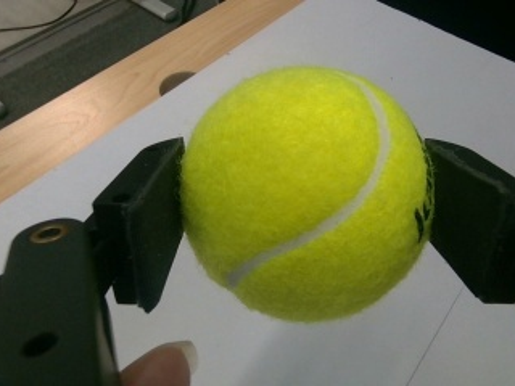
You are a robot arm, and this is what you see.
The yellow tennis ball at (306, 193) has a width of 7 centimeters.
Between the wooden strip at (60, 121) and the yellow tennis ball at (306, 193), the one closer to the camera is the yellow tennis ball.
